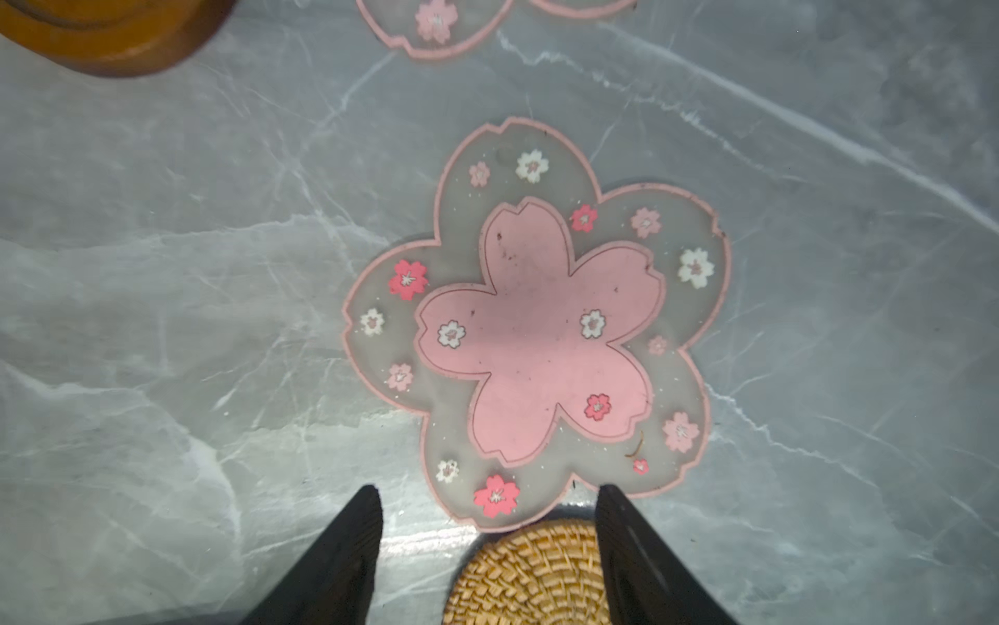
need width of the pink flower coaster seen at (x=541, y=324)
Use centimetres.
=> 15.4 centimetres
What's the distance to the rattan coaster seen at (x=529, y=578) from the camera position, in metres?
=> 0.148 metres
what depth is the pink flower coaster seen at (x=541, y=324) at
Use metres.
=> 0.144 metres
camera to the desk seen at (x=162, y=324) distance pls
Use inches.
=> 5.6 inches
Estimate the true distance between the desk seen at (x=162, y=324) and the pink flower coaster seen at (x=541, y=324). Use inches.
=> 6.1 inches
